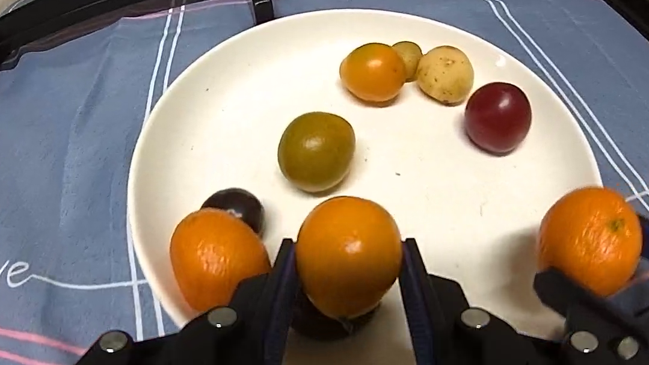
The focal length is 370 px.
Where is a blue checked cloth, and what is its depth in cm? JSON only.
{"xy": [47, 144], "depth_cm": 21.0}
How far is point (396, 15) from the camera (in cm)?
26.2
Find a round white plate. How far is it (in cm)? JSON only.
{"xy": [406, 193], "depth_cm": 19.8}
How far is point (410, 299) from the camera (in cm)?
10.0
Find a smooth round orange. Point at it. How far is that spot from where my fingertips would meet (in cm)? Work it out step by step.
Where the fingertips would meet: at (345, 250), depth ≈ 13.1 cm
Smooth round orange: at (348, 253), depth ≈ 10.1 cm
Ahead = object depth − fingertip depth = 10.1 − 13.1 = -3.0 cm
Right of the fingertips ≈ 0.1 cm
Down from the fingertips ≈ -0.7 cm
Straight-line distance = √(ahead² + right² + down²) = √((-3.0)² + 0.1² + (-0.7)²) = 3.1 cm
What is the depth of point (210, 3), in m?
0.336
